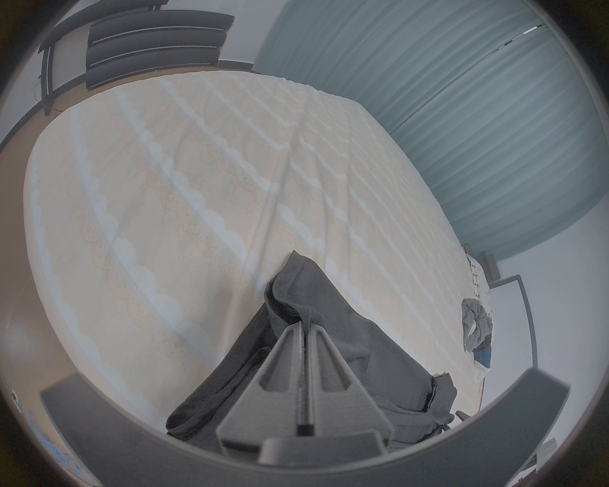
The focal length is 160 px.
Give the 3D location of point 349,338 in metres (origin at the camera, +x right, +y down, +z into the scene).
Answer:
(0.049, 0.102, 0.159)

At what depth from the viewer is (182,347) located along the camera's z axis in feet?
0.30

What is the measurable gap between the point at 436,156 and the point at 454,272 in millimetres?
1071

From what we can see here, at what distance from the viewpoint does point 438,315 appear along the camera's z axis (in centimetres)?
32.2

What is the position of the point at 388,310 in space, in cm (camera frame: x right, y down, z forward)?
(13.0, 10.3, 22.6)

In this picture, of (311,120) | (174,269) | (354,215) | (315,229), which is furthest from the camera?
(311,120)

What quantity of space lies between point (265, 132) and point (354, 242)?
0.732 ft

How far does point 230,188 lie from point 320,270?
0.430ft

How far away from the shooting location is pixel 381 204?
335mm

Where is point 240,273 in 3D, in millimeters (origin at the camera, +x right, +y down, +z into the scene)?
(-55, 26, 135)

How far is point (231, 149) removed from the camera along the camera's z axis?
181 mm

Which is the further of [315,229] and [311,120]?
[311,120]

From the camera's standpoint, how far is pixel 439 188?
1.15 m

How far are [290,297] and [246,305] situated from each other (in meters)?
0.04

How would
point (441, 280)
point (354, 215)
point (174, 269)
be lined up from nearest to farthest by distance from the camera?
point (174, 269), point (354, 215), point (441, 280)

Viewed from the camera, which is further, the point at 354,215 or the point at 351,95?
the point at 351,95

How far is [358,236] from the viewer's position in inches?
9.69

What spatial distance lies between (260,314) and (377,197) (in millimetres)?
334

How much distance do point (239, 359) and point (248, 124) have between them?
302 mm

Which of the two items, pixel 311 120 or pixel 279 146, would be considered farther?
pixel 311 120

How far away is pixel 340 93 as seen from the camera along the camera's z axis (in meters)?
1.16

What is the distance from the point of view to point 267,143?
0.723 feet

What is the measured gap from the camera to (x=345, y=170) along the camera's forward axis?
30.3 centimetres
